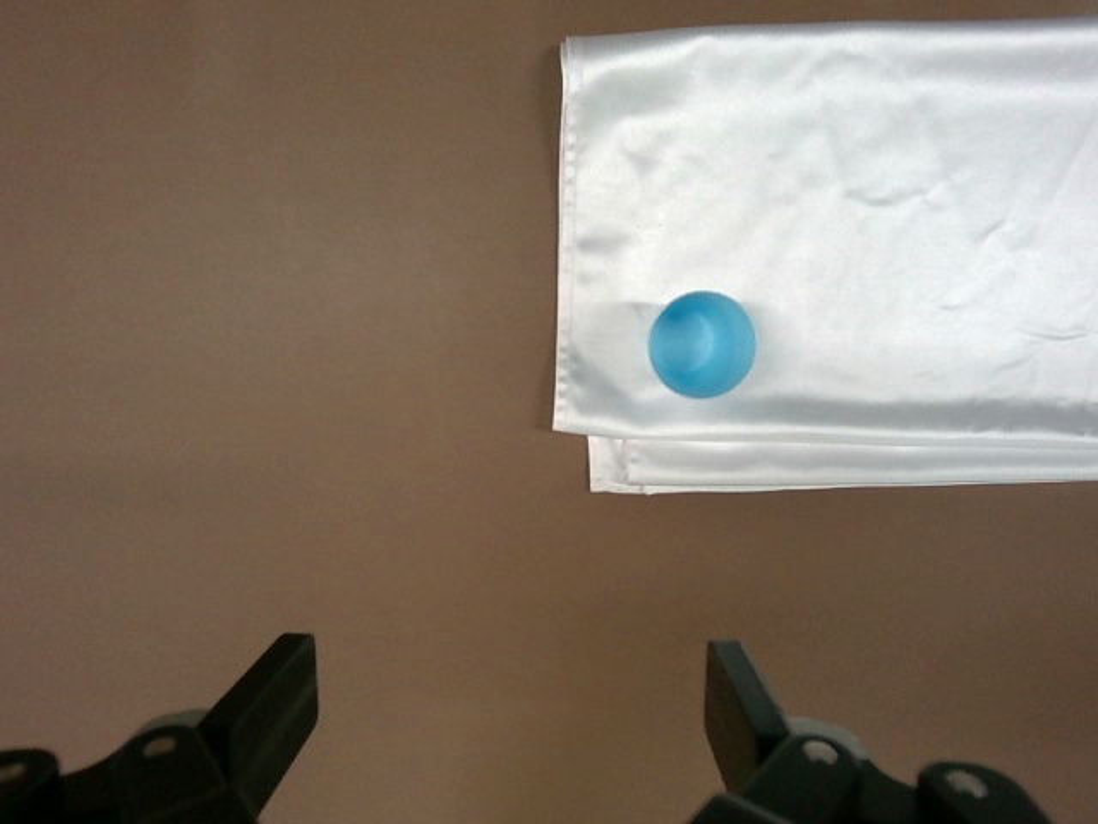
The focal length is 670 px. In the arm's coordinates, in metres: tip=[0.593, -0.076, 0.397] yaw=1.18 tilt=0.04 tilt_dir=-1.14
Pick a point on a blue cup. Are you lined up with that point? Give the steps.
Blue cup: at (704, 335)
Where the gripper would land: (555, 438)
Offset right in the picture ≈ 0.105 m
Offset up in the picture ≈ 0.082 m
Picture right, in the arm's axes = (cos(yaw), sin(yaw)) = (cos(1.18), sin(1.18)) = (0.381, 0.925)
Picture up, in the arm's axes = (-sin(yaw), cos(yaw)) = (-0.925, 0.381)
Move = offset right × picture right + offset up × picture up = 0.105 × (0.381, 0.925) + 0.082 × (-0.925, 0.381) = (-0.036, 0.128) m
Target = tip + move = (0.593, -0.076) + (-0.036, 0.128) = (0.557, 0.052) m
Distance to move = √((-0.036)² + 0.128²) = 0.133 m
Lined up (within 0.02 m)? 0.133 ≥ 0.02, so no
